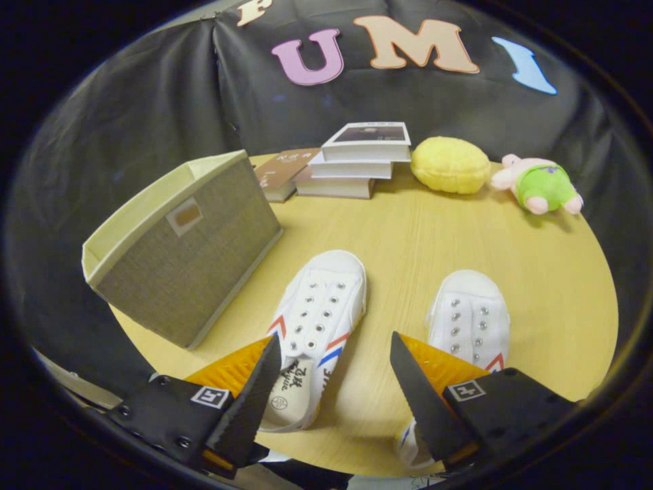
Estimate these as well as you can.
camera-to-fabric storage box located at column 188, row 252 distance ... 0.227 metres.
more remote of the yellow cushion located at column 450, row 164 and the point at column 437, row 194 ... The point at column 437, row 194.
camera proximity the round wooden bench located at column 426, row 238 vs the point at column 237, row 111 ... The round wooden bench located at column 426, row 238.
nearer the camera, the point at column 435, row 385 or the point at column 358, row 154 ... The point at column 435, row 385.
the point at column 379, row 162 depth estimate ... 0.381 metres.
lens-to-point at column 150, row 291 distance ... 0.184 metres.
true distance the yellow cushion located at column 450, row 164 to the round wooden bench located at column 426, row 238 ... 0.179 metres.
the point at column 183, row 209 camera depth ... 0.208 metres.
